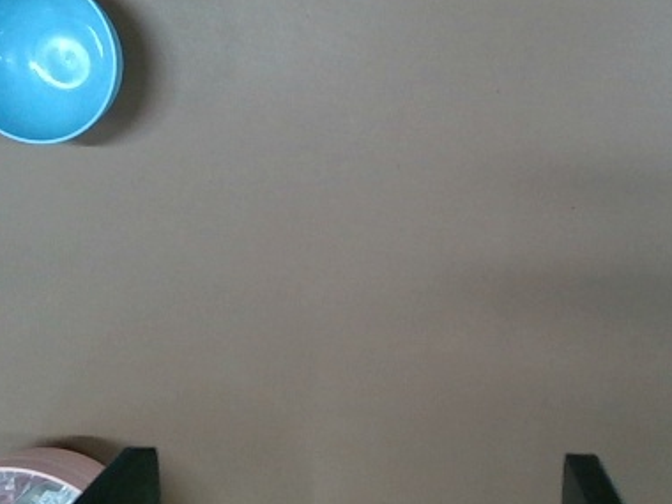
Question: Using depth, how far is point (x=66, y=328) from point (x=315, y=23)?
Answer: 361 millimeters

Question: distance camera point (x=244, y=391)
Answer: 659 millimeters

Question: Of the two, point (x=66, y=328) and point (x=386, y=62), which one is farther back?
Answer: point (x=66, y=328)

